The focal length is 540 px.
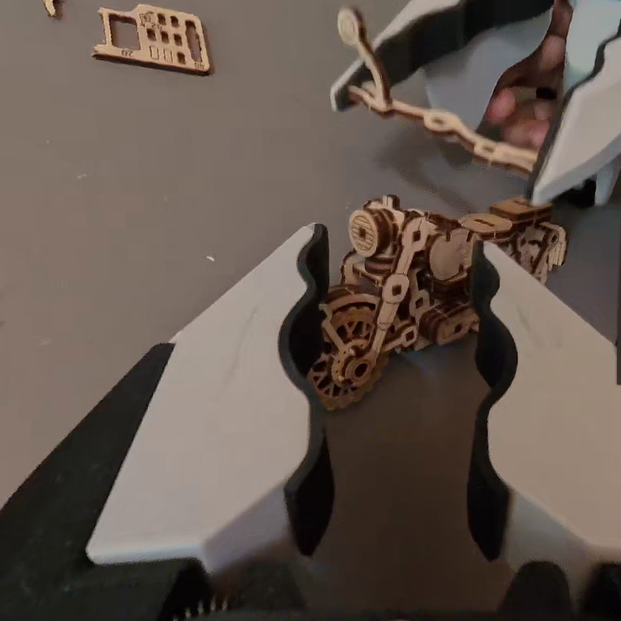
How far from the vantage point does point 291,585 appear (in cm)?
6.1

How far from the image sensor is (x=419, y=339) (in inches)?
6.94

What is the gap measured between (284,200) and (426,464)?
10.6 cm

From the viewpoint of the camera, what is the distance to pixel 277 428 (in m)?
0.081

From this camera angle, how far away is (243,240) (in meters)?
0.188

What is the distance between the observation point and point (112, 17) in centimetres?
20.5

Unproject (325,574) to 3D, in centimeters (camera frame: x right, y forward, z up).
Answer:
(0.6, 15.4, -7.3)

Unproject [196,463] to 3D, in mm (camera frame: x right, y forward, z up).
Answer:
(-14, 78, -21)

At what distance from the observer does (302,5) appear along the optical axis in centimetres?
24.7

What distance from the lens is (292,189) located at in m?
0.204

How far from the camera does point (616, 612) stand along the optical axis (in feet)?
0.190

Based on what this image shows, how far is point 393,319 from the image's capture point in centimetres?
15.6

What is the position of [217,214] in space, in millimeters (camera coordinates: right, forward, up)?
(-29, 189, 33)
